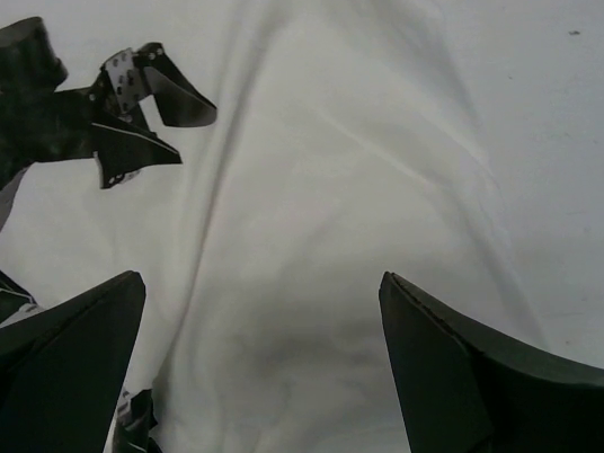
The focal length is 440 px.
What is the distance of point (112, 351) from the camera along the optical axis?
0.389 ft

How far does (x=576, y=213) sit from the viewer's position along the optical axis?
21.7 cm

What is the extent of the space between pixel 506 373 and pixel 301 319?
161 millimetres

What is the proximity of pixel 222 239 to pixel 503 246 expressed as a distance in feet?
0.46

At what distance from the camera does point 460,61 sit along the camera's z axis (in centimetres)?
21.4

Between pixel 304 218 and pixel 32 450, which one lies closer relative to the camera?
pixel 32 450

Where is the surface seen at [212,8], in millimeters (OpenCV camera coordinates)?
(-45, -108, 218)

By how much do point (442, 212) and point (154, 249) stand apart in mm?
147

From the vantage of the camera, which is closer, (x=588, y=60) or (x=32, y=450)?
(x=32, y=450)

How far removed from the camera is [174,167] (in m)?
0.22

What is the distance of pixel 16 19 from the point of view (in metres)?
0.22

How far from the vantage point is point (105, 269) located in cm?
23.0

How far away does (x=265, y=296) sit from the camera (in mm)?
227

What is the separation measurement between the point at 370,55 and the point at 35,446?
20.2cm

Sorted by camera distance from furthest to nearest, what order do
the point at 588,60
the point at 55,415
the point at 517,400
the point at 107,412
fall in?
the point at 588,60
the point at 107,412
the point at 55,415
the point at 517,400

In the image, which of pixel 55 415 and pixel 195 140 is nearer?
pixel 55 415

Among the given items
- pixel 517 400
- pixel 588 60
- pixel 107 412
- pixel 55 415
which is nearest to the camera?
pixel 517 400

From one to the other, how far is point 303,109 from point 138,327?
0.430ft

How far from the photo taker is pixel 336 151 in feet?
0.72

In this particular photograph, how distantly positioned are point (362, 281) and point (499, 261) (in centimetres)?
6.7

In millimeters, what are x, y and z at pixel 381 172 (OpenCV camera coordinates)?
(39, -26, 220)

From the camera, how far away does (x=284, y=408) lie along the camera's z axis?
0.23 meters

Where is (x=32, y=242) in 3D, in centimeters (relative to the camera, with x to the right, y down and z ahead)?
(-14.7, 0.9, 23.1)
